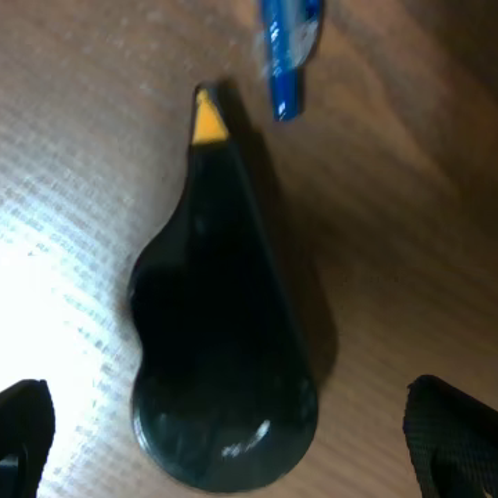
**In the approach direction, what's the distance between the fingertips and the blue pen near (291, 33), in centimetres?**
The blue pen near (291, 33) is 4.2 centimetres ahead.

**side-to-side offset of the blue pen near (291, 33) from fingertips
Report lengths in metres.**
0.015 metres right, roughly.

